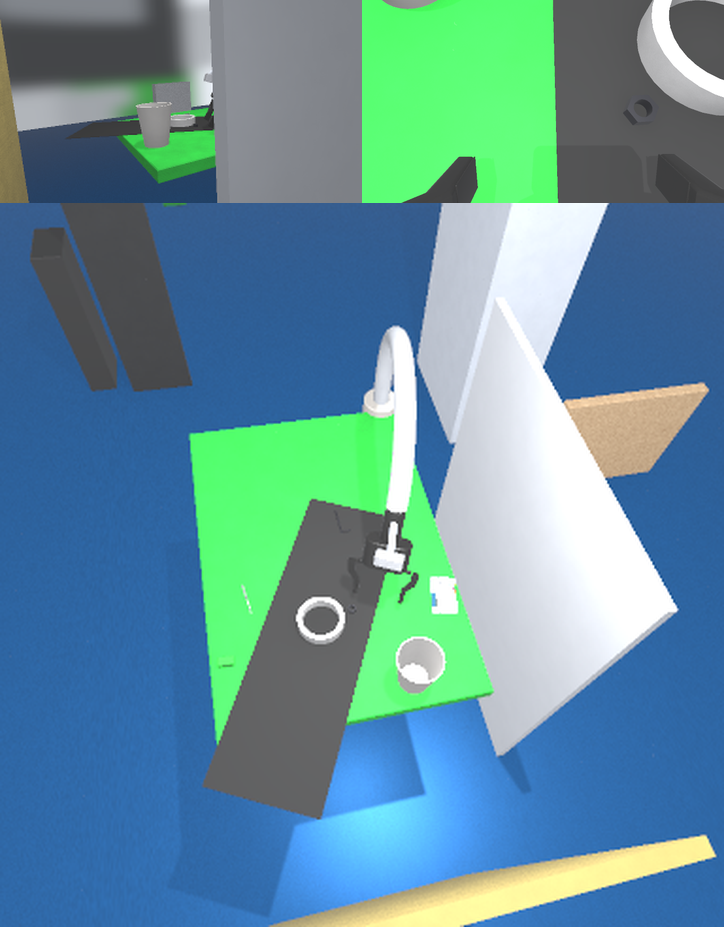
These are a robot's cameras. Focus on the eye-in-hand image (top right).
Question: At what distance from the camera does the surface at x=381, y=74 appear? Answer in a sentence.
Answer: The surface at x=381, y=74 appears at a camera distance of 6.3 inches.

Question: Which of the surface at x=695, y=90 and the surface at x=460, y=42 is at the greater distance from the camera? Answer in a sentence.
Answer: Between the surface at x=460, y=42 and the surface at x=695, y=90, the one that lies farther from the camera is the surface at x=460, y=42.

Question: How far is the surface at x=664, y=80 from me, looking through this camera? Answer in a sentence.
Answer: The surface at x=664, y=80 appears at a camera distance of 5.6 inches.

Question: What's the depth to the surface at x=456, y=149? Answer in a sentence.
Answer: The surface at x=456, y=149 appears at a camera distance of 5.6 inches.

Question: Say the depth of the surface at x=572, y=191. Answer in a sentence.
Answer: The surface at x=572, y=191 is at a depth of 5.2 inches.

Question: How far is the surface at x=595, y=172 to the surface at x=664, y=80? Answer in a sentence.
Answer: A string stretched from the surface at x=595, y=172 to the surface at x=664, y=80 would measure 2.7 inches.

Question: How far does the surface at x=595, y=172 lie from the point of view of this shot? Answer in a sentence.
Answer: The estimated depth of the surface at x=595, y=172 from the camera is 5.4 inches.

